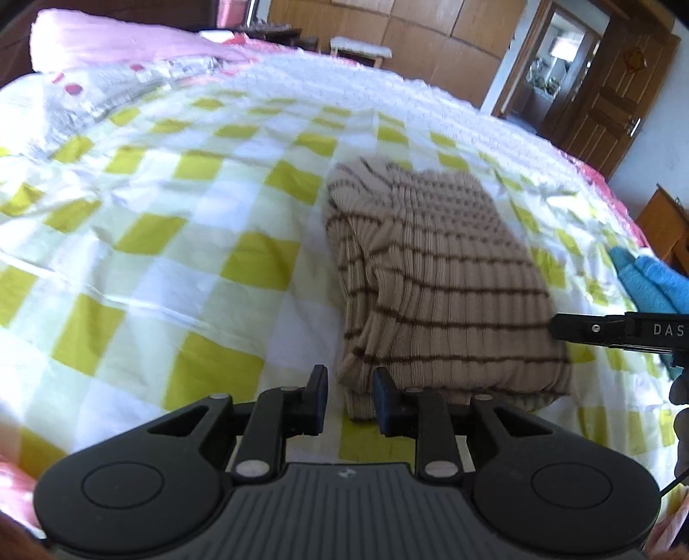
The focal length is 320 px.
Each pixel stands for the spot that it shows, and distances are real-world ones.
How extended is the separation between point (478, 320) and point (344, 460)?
123 millimetres

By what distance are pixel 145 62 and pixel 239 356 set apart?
2.257 ft

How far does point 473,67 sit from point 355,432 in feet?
8.01

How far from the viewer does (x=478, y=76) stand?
1.73 meters

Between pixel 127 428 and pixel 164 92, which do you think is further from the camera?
pixel 164 92

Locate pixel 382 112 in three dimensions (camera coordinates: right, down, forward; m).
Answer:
(0.077, -0.394, 0.590)

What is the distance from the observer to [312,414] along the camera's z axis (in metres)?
0.09

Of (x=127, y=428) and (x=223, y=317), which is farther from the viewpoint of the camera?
(x=223, y=317)

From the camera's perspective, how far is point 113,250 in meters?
0.22

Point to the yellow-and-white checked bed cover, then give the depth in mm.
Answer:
(172, 241), 245 mm

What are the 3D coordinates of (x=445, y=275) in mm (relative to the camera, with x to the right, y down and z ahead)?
(69, -17, 217)

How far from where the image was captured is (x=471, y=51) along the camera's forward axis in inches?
62.62

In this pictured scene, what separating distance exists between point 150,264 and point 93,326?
0.07 m

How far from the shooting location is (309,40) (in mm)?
1259

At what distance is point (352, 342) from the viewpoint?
0.618 ft

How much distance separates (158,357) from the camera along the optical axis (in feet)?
0.59

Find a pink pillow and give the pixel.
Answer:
(120, 41)

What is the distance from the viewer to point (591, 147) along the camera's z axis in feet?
6.37

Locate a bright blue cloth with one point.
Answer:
[646, 282]

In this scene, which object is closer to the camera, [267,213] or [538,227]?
[267,213]

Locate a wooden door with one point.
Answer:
(611, 99)
